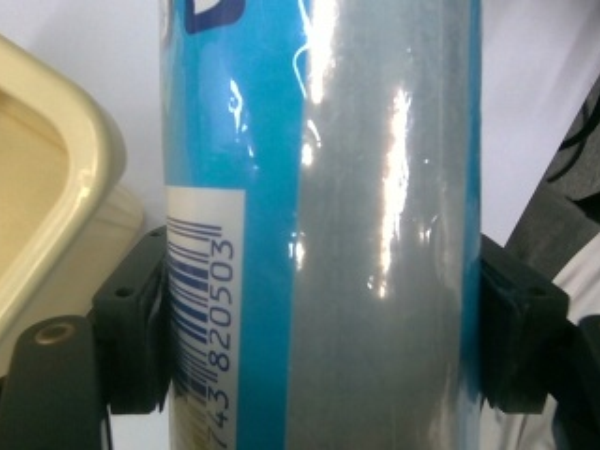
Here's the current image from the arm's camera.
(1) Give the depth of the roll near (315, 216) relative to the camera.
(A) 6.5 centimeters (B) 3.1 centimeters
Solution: (A) 6.5 centimeters
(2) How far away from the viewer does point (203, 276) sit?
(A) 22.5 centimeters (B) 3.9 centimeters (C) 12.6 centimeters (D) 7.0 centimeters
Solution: (D) 7.0 centimeters
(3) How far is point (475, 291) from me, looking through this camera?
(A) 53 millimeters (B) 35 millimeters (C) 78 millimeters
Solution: (C) 78 millimeters
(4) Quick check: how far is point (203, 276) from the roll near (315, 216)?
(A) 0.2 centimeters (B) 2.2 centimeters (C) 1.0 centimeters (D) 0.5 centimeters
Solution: (B) 2.2 centimeters
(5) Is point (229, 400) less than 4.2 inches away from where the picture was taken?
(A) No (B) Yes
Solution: (B) Yes
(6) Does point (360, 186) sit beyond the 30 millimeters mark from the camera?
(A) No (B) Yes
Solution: (B) Yes
